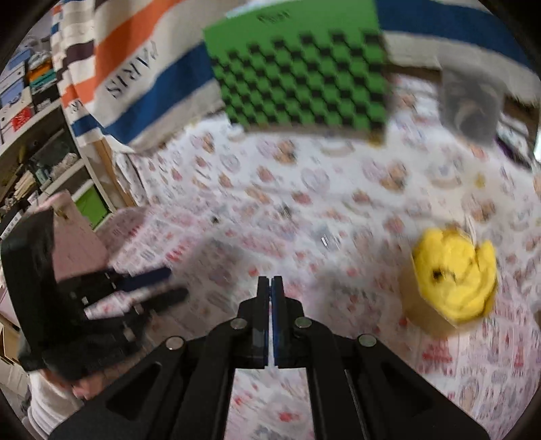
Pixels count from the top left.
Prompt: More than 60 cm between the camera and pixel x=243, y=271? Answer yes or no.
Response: No.

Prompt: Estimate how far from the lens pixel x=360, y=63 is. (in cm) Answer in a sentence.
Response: Relative to the camera, pixel x=360, y=63 sits at a depth of 11.3 cm.

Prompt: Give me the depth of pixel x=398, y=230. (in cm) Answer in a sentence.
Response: Pixel x=398, y=230 appears at a camera distance of 23.4 cm.

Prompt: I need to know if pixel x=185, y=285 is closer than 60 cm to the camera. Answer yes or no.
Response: Yes.

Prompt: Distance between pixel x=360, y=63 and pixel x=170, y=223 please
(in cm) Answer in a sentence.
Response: Pixel x=170, y=223 lies at a distance from pixel x=360, y=63 of about 36.6 cm.

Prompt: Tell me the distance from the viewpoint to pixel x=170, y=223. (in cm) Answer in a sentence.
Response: The range from the camera to pixel x=170, y=223 is 34.9 cm.

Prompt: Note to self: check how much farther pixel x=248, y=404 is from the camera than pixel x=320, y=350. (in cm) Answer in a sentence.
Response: Pixel x=248, y=404 is more remote from the camera than pixel x=320, y=350 by 7.1 cm.

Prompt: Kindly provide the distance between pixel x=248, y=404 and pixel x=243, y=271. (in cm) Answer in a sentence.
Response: From pixel x=248, y=404 to pixel x=243, y=271 it is 15.1 cm.

